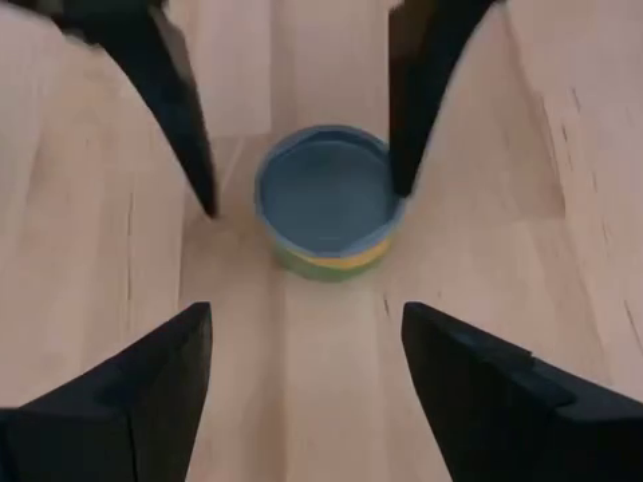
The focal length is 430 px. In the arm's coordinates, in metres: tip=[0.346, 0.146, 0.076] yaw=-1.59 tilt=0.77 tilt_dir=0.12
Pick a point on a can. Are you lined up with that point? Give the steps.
Can: at (327, 201)
Where the gripper would land if it went straight down: (322, 363)
Gap right in the image ≈ 0.005 m
Gap up in the image ≈ 0.062 m
Image right, in the arm's axes = (cos(yaw), sin(yaw)) = (cos(-1.59), sin(-1.59)) = (-0.019, -1.000)
Image up, in the arm's axes = (-sin(yaw), cos(yaw)) = (1.000, -0.019)
Move = gap right × image right + gap up × image up = 0.005 × (-0.019, -1.000) + 0.062 × (1.000, -0.019) = (0.062, -0.006) m
Target = tip + move = (0.346, 0.146) + (0.062, -0.006) = (0.408, 0.140) m
Distance to move = √(0.062² + (-0.006)²) = 0.062 m
Lined up (within 0.02 m)? 0.062 ≥ 0.02, so no
